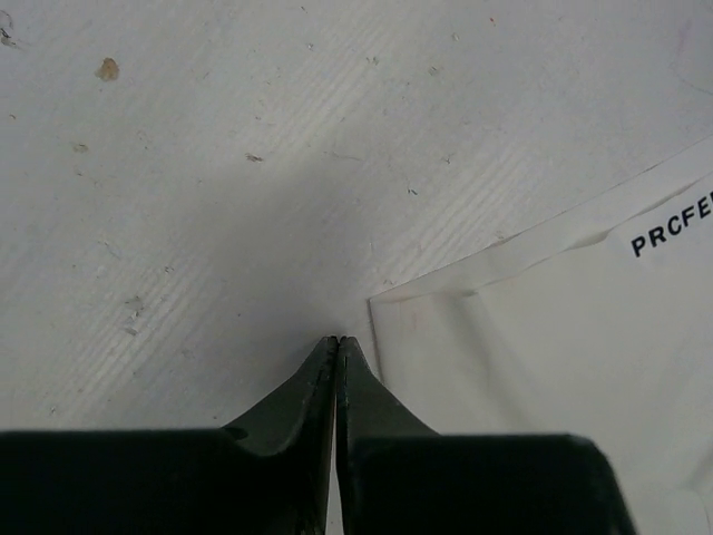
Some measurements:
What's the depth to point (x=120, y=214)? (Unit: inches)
approximately 5.1 inches

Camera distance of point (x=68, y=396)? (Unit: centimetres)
approximately 13.5 centimetres

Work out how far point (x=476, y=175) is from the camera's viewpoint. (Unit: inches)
approximately 6.0 inches

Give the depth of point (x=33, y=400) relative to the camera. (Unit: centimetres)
approximately 13.4 centimetres

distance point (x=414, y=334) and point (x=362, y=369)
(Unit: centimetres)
approximately 4.9 centimetres

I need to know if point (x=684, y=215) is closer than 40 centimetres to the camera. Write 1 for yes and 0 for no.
1

